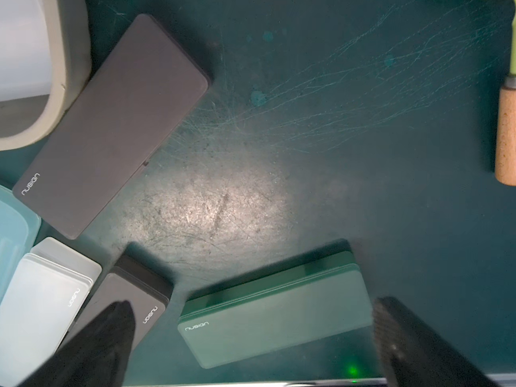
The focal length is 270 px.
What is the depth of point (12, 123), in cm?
18.9
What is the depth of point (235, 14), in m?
0.209
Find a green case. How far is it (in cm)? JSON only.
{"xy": [310, 302], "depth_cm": 27.0}
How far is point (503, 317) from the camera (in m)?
0.296
